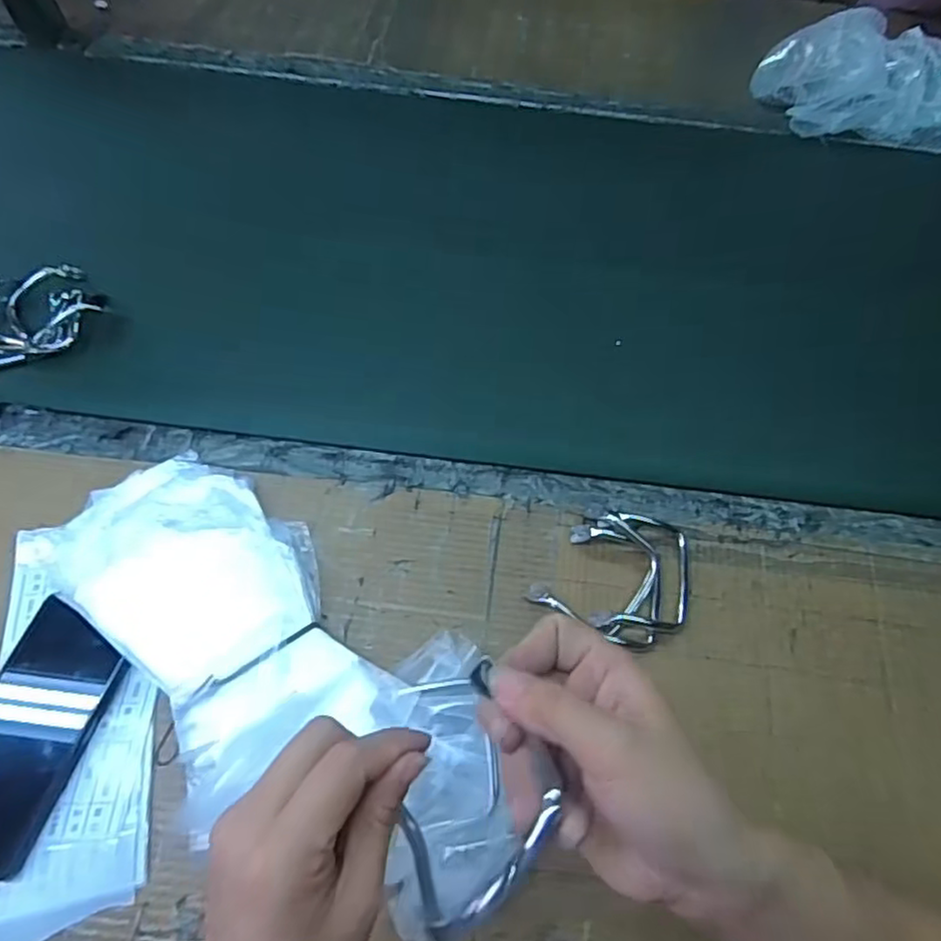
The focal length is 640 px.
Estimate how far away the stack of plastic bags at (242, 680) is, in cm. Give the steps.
Opposite edges: (98, 492), (267, 768)
Physical span ≈ 23.4 cm
Apparent span = sqrt((267 - 98)^2 + (768 - 492)^2) = 324 px
Depth = focal length * physical span / apparent span = 640 * 23.4 / 324 = 46.2 cm
